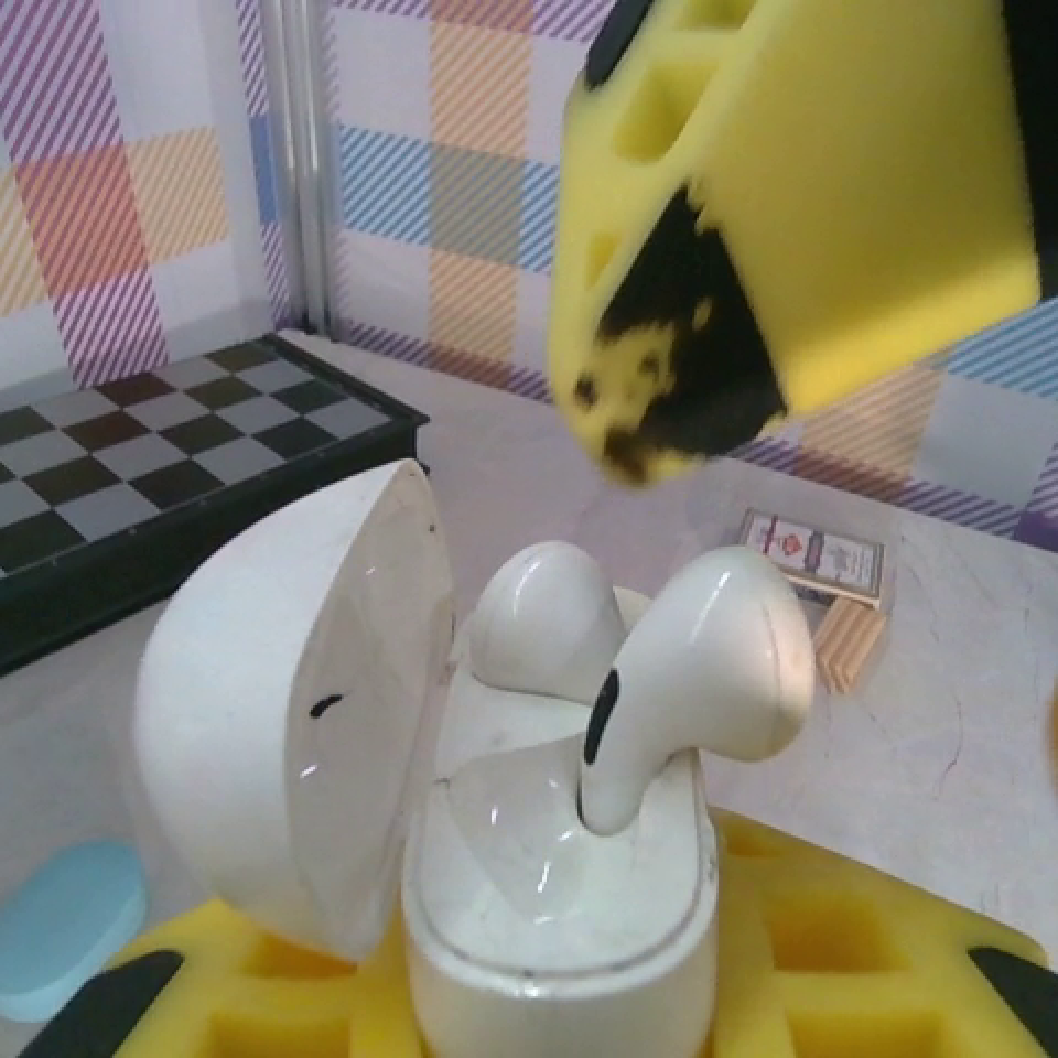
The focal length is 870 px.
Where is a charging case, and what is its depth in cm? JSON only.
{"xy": [336, 772], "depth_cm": 5.3}
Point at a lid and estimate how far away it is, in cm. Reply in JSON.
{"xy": [285, 721], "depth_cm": 4.8}
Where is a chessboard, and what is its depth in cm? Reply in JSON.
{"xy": [31, 523], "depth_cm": 44.5}
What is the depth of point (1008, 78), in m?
0.080
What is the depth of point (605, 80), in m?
0.083
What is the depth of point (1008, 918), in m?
0.354
